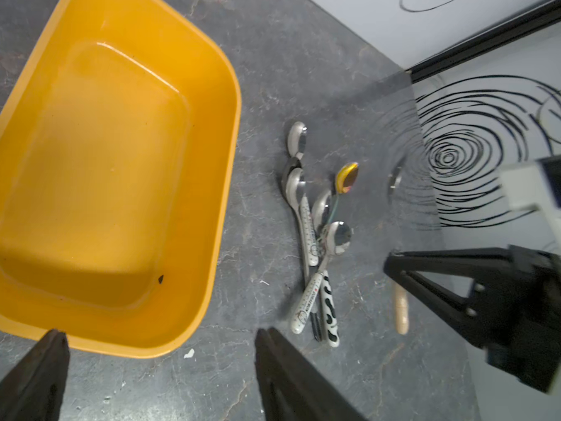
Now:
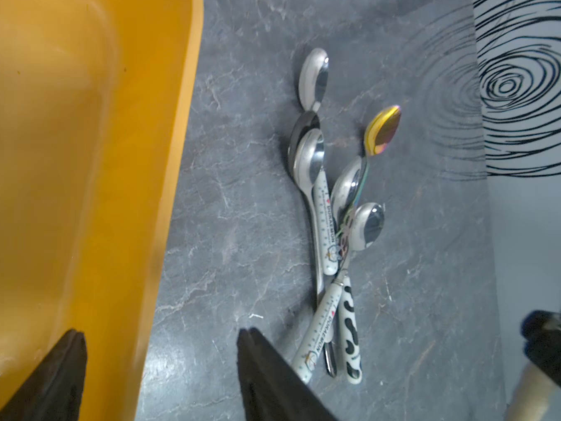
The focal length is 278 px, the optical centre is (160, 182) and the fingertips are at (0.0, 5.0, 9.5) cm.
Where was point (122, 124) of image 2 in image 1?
[196, 151]
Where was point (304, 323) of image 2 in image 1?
[296, 296]
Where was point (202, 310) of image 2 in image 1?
[231, 269]
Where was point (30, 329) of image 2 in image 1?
[146, 252]
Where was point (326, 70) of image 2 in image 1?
[304, 135]
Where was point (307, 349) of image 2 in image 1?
[298, 310]
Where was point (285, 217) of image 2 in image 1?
[281, 222]
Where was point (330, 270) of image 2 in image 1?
[313, 262]
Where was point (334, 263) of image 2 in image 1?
[315, 257]
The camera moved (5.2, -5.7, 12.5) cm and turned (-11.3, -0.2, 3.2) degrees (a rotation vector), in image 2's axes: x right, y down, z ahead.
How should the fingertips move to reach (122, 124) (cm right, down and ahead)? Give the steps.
In image 1: (196, 151)
Lens distortion: small
Corrected for the turn = (196, 151) rotated by (11.3, 0.2, -3.2) degrees = (195, 91)
Parallax in x = 195 - 122 = 73 px
Pixels from centre = 195 - 160 = 35 px
Depth = (focal length * move right - pixels from centre * move ahead) / parallax = (278 * 5.2 - 35 * 12.5) / 73 = (1445.6 - 437.5) / 73 = 1008.1 / 73 = 13.8 cm
Right of the camera ≈ -1.9 cm
Down from the camera ≈ -2.7 cm
Offset = (right, down, depth) - fingertips = (-1.9, -2.7, 13.8) - (0.0, 5.0, 9.5) = (-1.9, -7.7, 4.3) cm
Would the fingertips close on that exact spot? no
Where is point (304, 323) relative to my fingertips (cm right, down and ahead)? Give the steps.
In image 1: (296, 296)
Lens distortion: small
Corrected for the turn = (296, 296) rotated by (11.3, 0.2, -3.2) degrees = (294, 229)
Parallax in y = 229 - 323 = -94 px
Pixels from centre = 229 - 182 = 47 px
Depth = (focal length * move down - pixels from centre * move ahead) / parallax = (278 * (-5.7) - 47 * 12.5) / (-94) = (-1584.6 - 587.5) / (-94) = -2172.1 / (-94) = 23.1 cm
Right of the camera ≈ 12.0 cm
Down from the camera ≈ 11.0 cm
Offset = (right, down, depth) - fingertips = (12.0, 11.0, 23.1) - (0.0, 5.0, 9.5) = (12.0, 6.0, 13.6) cm
Would the fingertips close on that exact spot? no
